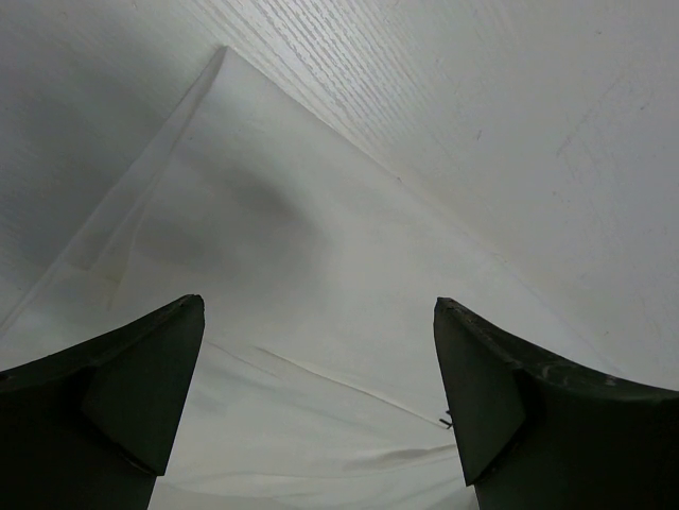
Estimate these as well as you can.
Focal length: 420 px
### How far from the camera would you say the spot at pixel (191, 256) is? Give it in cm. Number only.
21.6

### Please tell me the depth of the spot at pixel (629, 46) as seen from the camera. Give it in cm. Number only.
23.4

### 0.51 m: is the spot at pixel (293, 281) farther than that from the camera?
No.

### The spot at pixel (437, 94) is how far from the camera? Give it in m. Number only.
0.214

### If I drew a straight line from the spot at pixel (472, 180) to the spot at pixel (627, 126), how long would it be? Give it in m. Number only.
0.112

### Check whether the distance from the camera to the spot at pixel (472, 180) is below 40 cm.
Yes.

